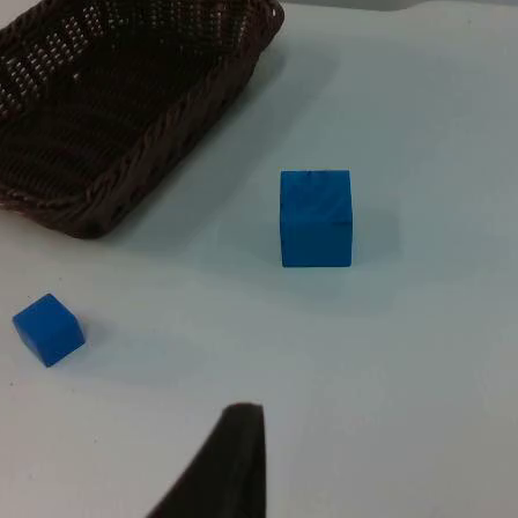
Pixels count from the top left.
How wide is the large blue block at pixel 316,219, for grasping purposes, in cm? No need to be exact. roughly 5 centimeters
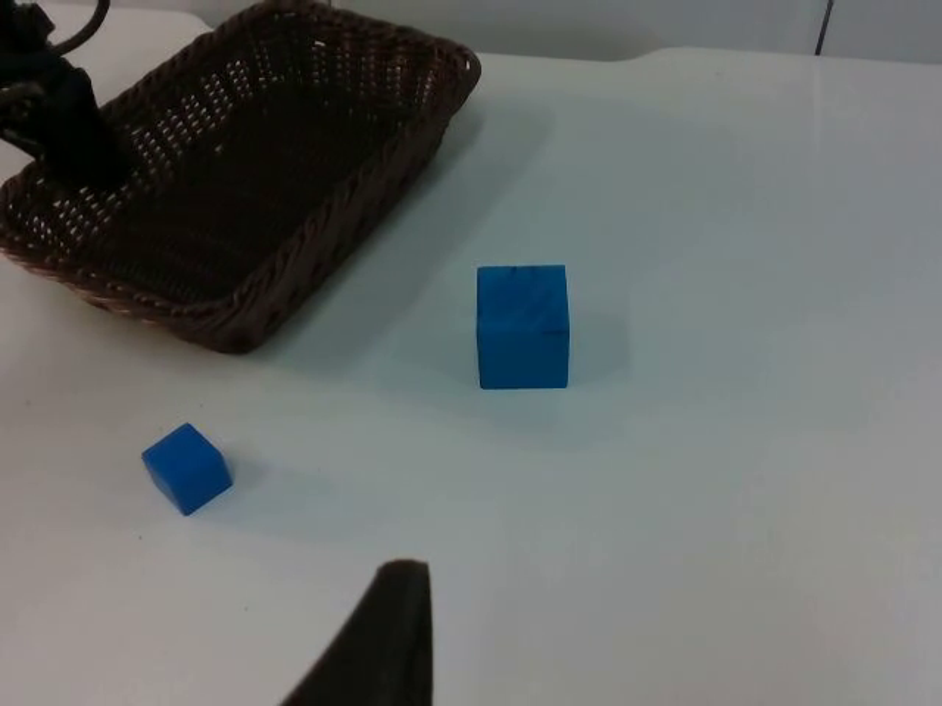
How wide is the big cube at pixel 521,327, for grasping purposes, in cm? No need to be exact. roughly 5 centimeters
